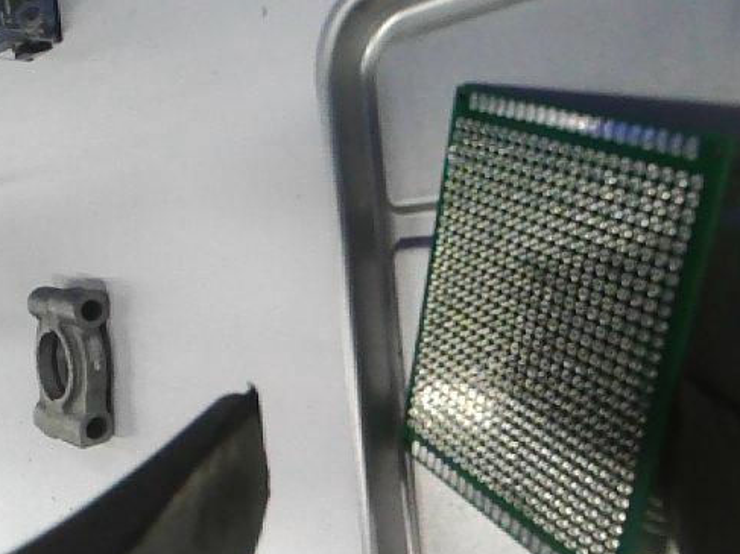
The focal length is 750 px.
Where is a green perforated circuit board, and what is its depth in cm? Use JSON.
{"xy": [576, 220], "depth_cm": 12.8}
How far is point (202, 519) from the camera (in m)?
0.09
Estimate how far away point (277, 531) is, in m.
0.21
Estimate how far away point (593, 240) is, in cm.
12.6
